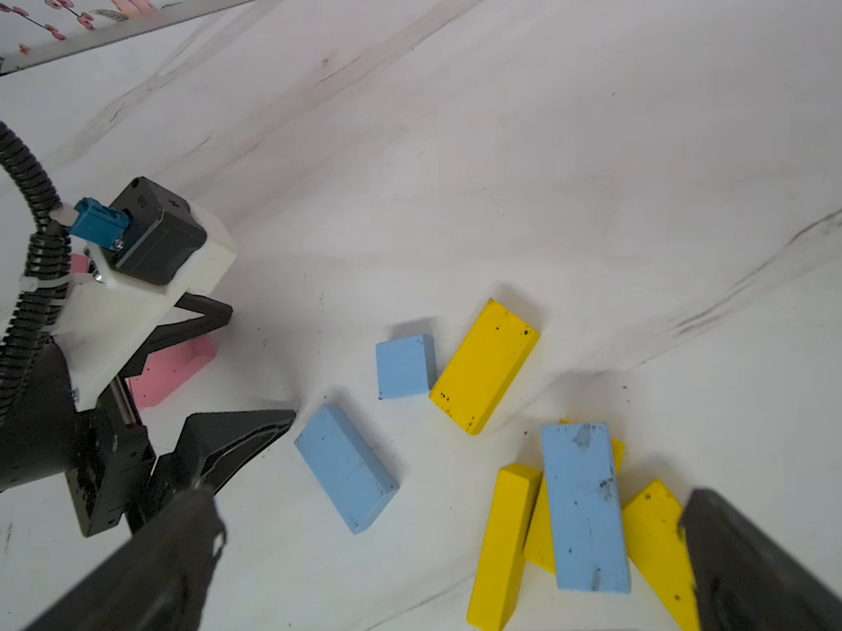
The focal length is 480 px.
Which way in the image would the blue brick at <354, 476> need to slide to cover the yellow oblong block at <515, 488>, right or left? Answer: right
As a shutter curtain closes across the frame starting from the right, which is hidden last, the blue brick at <354, 476> or the yellow oblong block at <515, 488>? Answer: the blue brick
After rotating the image 180 degrees, would the blue square block at <406, 364> be shown lower than the yellow oblong block at <515, 488>? Answer: yes
